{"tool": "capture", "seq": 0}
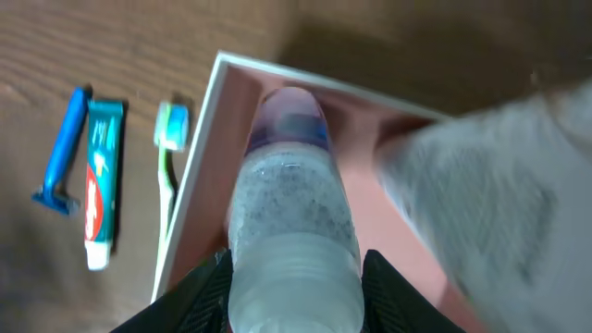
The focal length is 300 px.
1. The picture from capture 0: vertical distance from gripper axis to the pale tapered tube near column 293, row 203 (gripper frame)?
Up 0.027 m.
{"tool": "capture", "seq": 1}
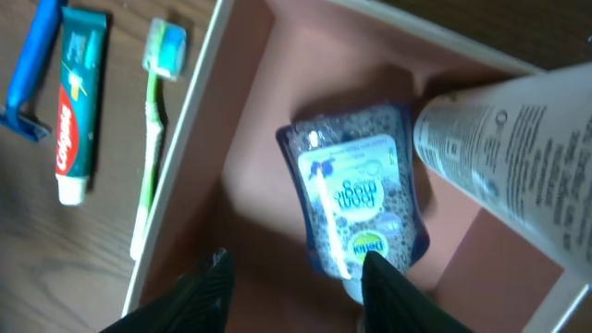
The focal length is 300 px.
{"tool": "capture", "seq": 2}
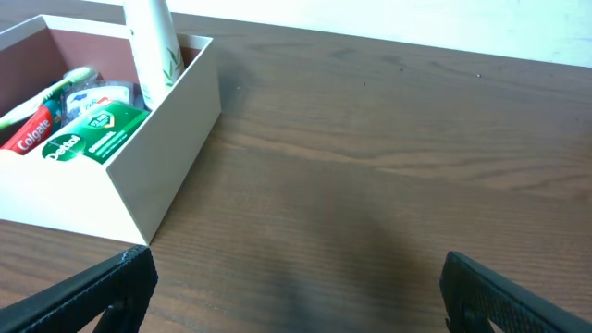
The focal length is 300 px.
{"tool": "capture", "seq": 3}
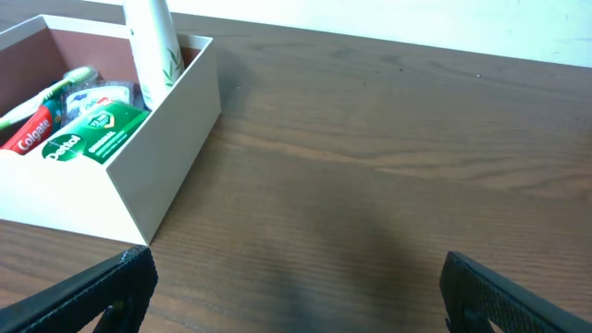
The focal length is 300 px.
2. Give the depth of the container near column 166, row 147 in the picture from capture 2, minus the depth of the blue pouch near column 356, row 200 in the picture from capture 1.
0.072 m.
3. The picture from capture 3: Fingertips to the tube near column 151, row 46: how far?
About 0.254 m.
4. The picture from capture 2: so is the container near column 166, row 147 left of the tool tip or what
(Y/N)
Y.
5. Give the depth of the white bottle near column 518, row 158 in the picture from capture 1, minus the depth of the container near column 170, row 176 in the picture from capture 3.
-0.175 m.
